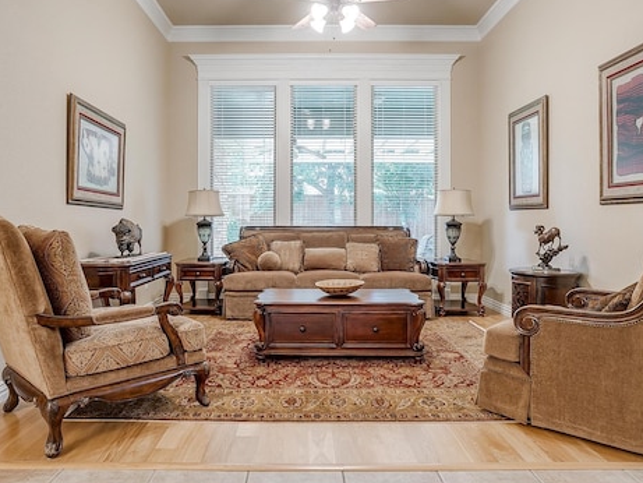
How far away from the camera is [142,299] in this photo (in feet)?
16.5

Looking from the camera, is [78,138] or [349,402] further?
[78,138]

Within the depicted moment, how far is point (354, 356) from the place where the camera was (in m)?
3.48

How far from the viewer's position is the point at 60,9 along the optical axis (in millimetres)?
3338

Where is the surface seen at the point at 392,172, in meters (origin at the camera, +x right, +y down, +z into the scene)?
(0.93, -0.90, 5.90)

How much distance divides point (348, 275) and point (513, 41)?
3111 mm

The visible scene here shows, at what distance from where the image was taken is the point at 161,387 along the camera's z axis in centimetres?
245

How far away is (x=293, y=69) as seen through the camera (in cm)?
582

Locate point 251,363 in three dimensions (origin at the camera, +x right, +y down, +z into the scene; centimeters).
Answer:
(-50, 89, 340)

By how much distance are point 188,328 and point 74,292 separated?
0.61 meters

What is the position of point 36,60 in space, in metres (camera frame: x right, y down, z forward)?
(-1.90, -1.21, 3.07)

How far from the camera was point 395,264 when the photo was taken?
5215mm

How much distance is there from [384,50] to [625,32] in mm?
3101

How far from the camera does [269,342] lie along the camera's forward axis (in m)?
3.44

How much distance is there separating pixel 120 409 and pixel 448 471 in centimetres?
175

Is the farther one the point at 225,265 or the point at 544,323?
the point at 225,265

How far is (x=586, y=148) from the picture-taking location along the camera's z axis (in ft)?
12.0

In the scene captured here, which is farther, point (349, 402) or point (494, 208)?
point (494, 208)

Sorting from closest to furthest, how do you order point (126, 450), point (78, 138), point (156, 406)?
point (126, 450) < point (156, 406) < point (78, 138)

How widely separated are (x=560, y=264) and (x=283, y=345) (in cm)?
254

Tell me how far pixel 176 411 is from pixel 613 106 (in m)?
3.54

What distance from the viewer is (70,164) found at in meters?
3.50

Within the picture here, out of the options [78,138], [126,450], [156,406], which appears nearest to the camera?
[126,450]
